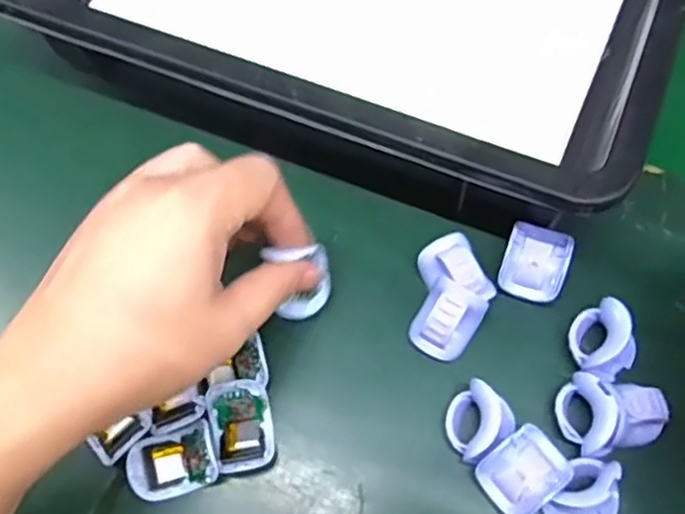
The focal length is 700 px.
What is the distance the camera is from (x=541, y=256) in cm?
35.8

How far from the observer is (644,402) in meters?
0.32

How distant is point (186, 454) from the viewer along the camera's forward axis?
343 millimetres

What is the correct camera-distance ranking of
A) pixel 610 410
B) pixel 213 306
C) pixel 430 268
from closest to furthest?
pixel 213 306 < pixel 610 410 < pixel 430 268

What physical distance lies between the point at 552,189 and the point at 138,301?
184 mm

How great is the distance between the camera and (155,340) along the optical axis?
26.1cm

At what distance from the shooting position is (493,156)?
0.32m

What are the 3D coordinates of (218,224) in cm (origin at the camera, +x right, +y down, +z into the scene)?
(-4.9, -1.3, 27.5)

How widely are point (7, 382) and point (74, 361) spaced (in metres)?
0.03

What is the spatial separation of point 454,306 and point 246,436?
0.12m

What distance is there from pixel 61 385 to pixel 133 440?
10.1 centimetres

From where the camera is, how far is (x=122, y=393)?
0.852 ft

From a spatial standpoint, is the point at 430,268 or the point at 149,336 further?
the point at 430,268

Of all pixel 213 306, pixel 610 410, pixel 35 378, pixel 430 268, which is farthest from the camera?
pixel 430 268

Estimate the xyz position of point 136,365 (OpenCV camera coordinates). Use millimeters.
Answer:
(-76, 40, 259)

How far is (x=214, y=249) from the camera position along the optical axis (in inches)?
10.86

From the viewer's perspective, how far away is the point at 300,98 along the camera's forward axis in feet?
1.09

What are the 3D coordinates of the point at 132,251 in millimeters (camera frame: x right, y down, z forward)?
(-78, -2, 261)

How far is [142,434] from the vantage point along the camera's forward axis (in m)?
0.34

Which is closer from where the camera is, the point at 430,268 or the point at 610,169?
the point at 610,169

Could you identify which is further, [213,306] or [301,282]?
[301,282]

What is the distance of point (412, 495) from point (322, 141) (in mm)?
456

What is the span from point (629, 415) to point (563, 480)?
0.138 ft
